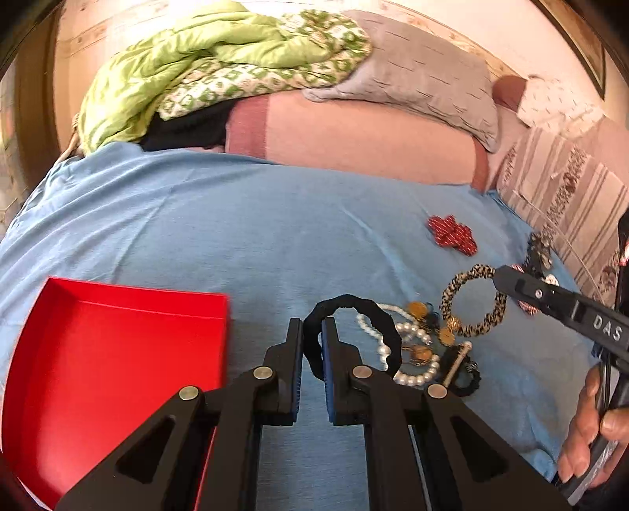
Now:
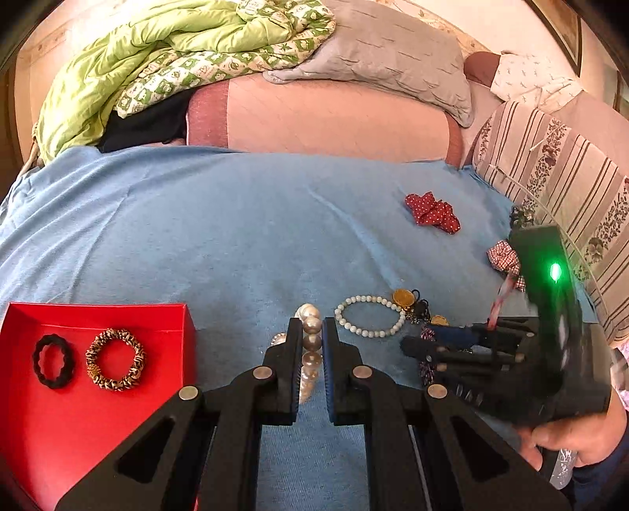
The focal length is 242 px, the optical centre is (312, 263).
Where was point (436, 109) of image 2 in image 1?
[464, 133]
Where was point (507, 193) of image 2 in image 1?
[528, 219]
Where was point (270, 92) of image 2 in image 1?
[308, 109]
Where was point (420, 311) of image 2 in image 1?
[432, 322]
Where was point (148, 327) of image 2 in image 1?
[188, 312]
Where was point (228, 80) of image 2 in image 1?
[269, 94]
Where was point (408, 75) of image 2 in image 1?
[438, 99]
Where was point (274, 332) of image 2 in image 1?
hidden
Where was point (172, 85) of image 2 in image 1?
[215, 94]
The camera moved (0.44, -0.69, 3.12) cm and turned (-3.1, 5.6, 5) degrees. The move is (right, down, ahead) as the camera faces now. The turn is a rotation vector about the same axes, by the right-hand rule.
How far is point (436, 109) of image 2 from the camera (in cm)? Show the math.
Match in image 1: (464, 133)
Lens distortion: too large to triangulate
Depth: about 55.9 cm
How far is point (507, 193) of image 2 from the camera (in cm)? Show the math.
Match in image 1: (528, 219)
Lens distortion: too large to triangulate
Depth: about 53.2 cm
